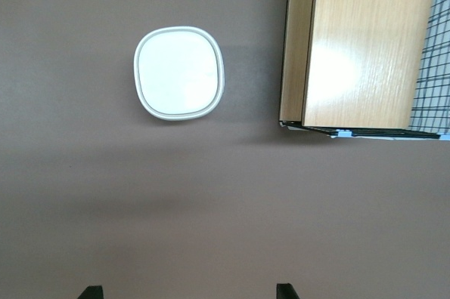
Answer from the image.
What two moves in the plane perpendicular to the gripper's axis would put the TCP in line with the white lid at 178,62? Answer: left 3.9 centimetres; up 19.1 centimetres
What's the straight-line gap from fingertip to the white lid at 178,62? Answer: 35.3 centimetres
